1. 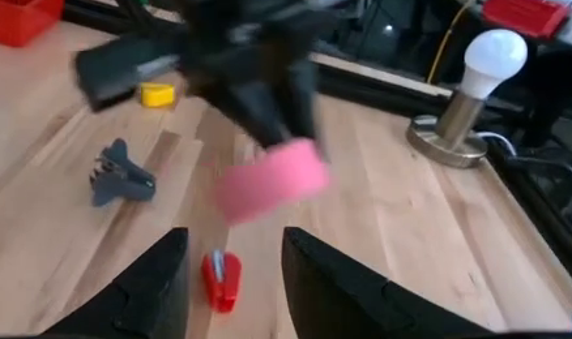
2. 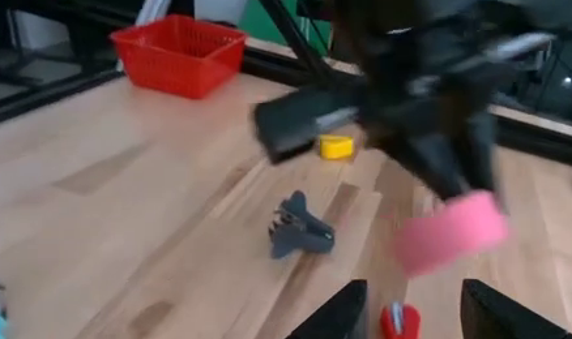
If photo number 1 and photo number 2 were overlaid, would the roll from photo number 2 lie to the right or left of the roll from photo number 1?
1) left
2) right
2) right
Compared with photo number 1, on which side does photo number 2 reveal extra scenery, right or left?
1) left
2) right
1) left
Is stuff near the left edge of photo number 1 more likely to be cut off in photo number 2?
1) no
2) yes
1) no
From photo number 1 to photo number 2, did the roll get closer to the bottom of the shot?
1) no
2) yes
2) yes
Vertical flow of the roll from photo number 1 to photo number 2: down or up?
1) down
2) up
1) down
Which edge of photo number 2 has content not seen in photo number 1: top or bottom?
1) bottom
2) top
2) top
